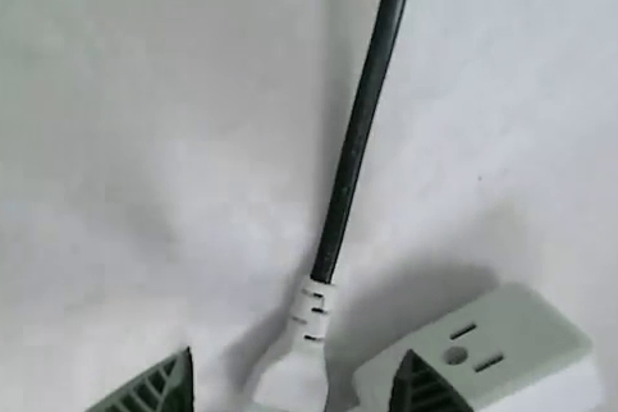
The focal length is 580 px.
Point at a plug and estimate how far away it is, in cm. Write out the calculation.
Pixel: (285, 388)
Opposite edges: (254, 371), (326, 377)
Apparent size = sqrt((326 - 254)^2 + (377 - 371)^2) = 72 px
Physical size ≈ 1.8 cm
Distance from the camera = focal length * physical size / apparent size = 580 * 1.8 / 72 = 14.5 cm
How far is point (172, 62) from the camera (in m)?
0.129
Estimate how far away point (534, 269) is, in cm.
14.6
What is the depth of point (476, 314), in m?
0.138
